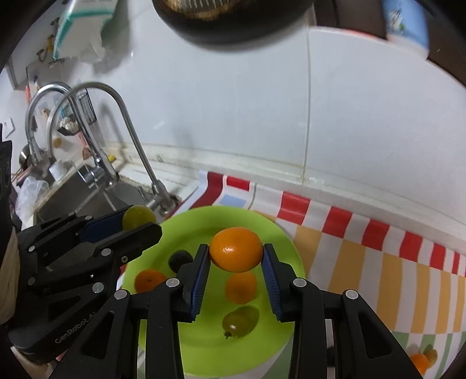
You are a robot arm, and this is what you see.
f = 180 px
Query: distance from camera to the steel faucet at 167,201, in centimetres? Number only.
Result: 31.0
Query: What does the orange fruit at 235,249 measure across, in centimetres? Number only.
Result: 3.4
Query: Distance of the orange fruit at 235,249 relative to the steel faucet at 167,201, in centimetres? Number only.
Result: 24.1
Query: Now determine: the orange fruit at 235,249 or the tangerine at 148,279, which is farther from the camera?
Result: tangerine
